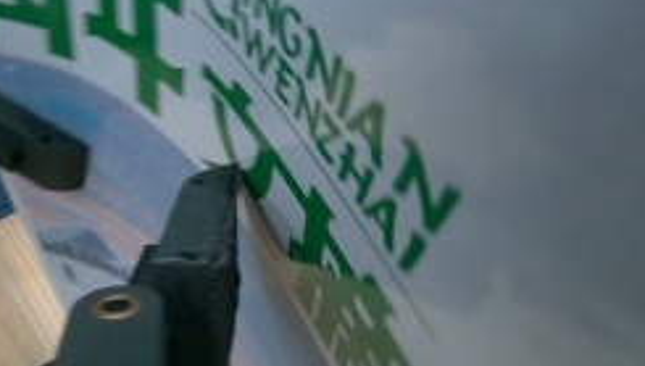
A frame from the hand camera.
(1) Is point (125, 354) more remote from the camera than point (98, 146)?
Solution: no
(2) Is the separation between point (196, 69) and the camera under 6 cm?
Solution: no
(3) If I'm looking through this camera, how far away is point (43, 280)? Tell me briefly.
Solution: 31.2 cm or so.
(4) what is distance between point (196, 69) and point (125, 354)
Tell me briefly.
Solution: roughly 5.4 cm
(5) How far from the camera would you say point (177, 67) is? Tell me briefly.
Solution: About 10.3 cm from the camera.
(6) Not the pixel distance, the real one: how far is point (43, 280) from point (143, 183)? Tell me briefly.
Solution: 20.7 cm
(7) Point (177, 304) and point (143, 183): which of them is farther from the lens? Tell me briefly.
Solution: Point (143, 183), by depth.
